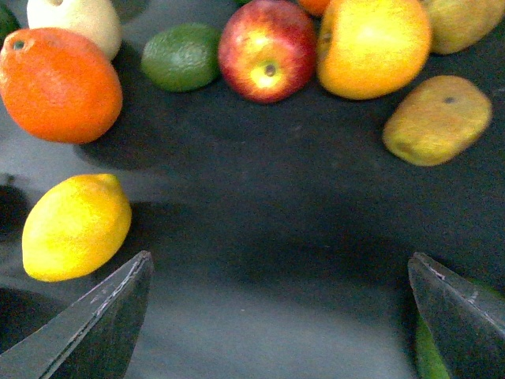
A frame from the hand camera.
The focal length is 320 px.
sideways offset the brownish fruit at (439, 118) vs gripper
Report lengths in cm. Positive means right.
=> 11.5
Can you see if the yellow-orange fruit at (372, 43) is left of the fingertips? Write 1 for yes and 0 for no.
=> 0
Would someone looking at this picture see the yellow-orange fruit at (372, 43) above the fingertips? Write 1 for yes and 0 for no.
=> 1
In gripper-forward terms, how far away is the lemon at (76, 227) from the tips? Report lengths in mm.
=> 94
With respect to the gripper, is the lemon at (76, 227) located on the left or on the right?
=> left
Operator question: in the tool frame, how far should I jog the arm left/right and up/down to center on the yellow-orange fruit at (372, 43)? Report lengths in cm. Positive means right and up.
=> (7.3, 5.2)
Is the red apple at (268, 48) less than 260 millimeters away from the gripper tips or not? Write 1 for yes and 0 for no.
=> 1
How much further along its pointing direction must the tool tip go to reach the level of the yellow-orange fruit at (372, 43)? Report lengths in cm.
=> 16.1
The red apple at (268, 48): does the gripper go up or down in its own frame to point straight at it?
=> up
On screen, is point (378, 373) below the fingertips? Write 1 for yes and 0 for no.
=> 1
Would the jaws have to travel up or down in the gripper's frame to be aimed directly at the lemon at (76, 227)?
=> down
